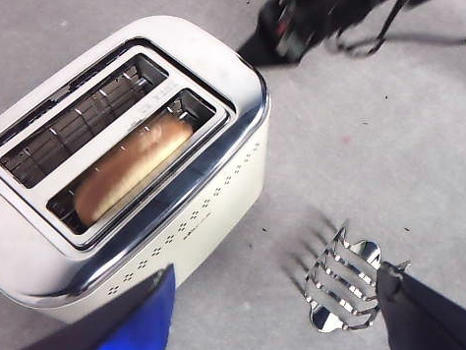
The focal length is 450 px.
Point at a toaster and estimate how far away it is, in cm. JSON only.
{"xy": [61, 257], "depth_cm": 30.5}
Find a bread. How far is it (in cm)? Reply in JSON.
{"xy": [118, 172], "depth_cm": 32.1}
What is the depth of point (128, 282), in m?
0.34
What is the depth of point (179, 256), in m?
0.40
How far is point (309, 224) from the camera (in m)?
0.52
